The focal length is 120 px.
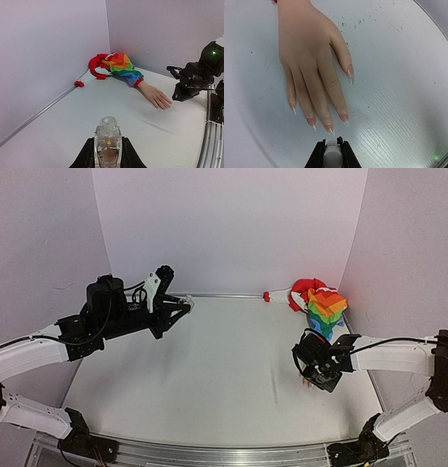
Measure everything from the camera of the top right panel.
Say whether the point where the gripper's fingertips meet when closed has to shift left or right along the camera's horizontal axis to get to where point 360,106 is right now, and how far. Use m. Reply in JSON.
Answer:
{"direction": "right", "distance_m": 0.032}

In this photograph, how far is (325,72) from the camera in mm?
133

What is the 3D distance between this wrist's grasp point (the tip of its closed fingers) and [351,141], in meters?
0.064

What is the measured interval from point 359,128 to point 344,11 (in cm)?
17.5

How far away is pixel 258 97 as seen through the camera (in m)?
0.165

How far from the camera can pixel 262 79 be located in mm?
167

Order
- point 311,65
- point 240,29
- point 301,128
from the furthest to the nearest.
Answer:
point 240,29, point 301,128, point 311,65

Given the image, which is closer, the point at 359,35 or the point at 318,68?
the point at 318,68

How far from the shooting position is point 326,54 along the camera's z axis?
132 millimetres

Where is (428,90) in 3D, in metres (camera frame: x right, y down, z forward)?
(0.144, 0.010, 0.144)

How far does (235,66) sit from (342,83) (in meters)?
0.203

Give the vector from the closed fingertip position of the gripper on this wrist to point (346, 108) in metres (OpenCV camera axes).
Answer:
(0.012, -0.024, 0.041)

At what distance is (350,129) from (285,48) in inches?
5.24

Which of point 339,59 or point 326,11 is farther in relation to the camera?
point 326,11

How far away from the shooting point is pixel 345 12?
16.5 centimetres

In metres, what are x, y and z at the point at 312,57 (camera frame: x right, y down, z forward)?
(-0.023, -0.030, 0.131)

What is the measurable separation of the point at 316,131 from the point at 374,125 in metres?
0.079

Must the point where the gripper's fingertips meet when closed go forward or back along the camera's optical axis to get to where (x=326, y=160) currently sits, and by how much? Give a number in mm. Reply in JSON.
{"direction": "back", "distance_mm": 19}

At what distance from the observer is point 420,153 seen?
136mm

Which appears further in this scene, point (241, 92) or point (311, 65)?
point (241, 92)

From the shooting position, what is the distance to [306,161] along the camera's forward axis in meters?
0.150

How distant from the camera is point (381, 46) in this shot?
0.510 ft

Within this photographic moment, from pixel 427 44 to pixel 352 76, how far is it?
14.3cm

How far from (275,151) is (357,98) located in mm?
152

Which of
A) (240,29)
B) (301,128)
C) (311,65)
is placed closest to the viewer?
(311,65)

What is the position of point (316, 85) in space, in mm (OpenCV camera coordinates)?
(-19, 1, 135)

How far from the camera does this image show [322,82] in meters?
0.137
